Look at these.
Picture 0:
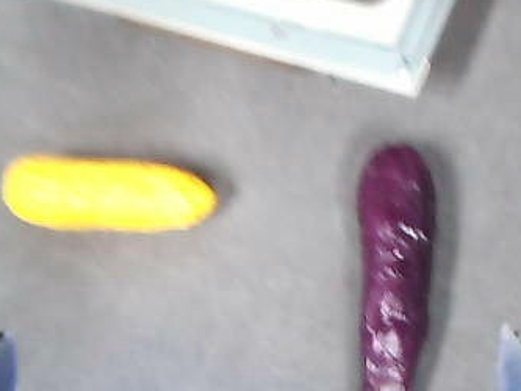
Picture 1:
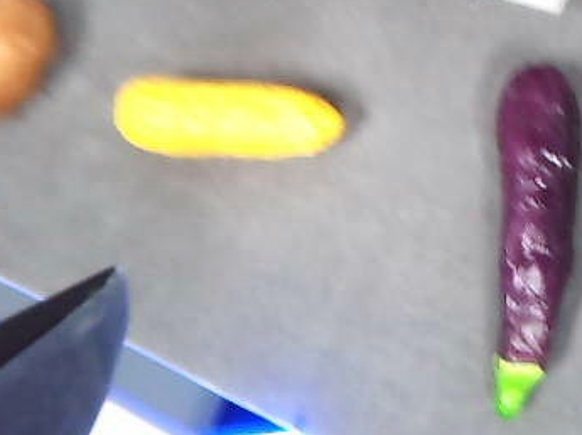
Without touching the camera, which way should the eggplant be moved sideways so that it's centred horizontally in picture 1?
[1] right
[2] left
2
